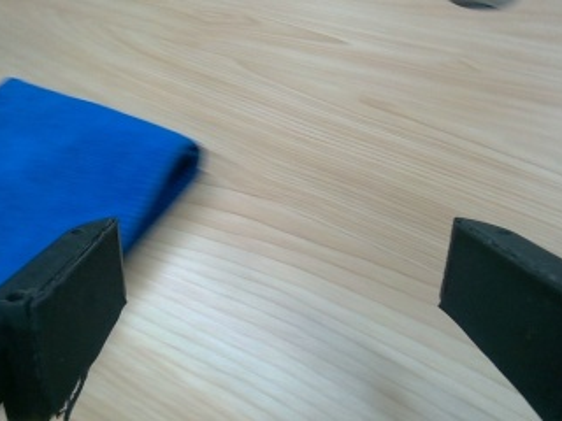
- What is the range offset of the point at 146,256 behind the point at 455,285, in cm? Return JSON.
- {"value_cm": 7.6}
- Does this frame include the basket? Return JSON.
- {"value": false}
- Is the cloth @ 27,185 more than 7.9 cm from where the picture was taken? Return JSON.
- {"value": true}
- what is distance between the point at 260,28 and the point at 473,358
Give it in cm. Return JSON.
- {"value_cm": 25.4}
